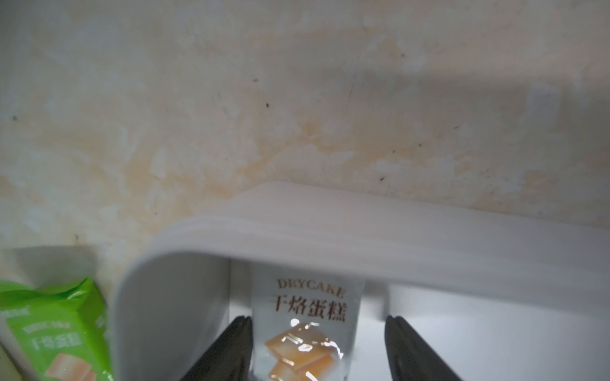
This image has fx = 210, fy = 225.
Sideways and up-down adjustment to point the claw at the green packet? Measure in m.
Answer: Translate 0.127 metres left and 0.029 metres down.
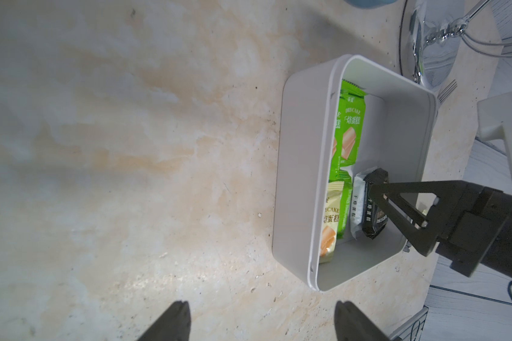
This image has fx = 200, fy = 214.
Sideways and up-down adjustment to point the claw at the shallow white plastic storage box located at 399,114? Measure in m.
Answer: Translate 0.176 metres right and 0.053 metres up.
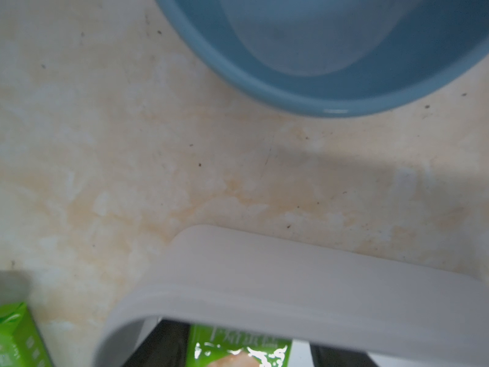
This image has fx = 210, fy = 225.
Sideways and up-down adjustment to point the claw at the green packet located at 219,347? Measure in m.
Answer: Translate 0.008 metres left and 0.001 metres down.
